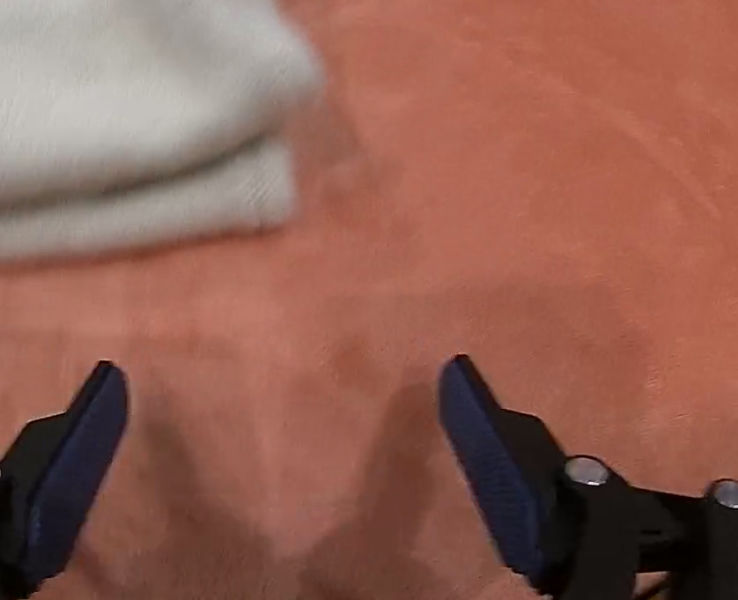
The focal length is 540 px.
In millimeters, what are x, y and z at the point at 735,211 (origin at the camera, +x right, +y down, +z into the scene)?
(143, -27, 173)

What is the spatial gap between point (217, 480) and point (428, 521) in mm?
51

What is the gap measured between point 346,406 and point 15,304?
0.101 metres

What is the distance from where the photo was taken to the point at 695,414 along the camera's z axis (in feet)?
0.449

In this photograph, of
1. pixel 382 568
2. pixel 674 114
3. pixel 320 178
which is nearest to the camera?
pixel 382 568

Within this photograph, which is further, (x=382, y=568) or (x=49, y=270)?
(x=49, y=270)

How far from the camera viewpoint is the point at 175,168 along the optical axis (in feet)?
0.438

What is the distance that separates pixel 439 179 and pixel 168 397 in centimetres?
10.4

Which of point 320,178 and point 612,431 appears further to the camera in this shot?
point 320,178

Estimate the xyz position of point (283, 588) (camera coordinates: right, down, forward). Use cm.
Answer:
(-1.7, 6.7, 11.2)

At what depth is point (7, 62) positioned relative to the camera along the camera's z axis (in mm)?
122

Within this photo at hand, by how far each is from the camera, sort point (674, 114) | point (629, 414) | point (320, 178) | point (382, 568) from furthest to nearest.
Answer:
point (674, 114) → point (320, 178) → point (629, 414) → point (382, 568)

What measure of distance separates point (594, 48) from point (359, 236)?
0.497 feet

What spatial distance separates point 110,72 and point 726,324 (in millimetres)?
205

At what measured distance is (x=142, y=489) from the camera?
119 mm

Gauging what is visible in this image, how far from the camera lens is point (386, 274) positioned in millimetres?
152

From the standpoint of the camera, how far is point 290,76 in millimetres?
127

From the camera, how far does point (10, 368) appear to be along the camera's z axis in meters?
0.128

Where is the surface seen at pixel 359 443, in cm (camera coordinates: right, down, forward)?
(-0.1, 3.5, 13.0)

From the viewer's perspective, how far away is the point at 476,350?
0.469 ft

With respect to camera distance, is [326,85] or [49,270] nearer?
[49,270]

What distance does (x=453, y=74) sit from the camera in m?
0.196

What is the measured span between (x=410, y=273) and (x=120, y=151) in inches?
3.37
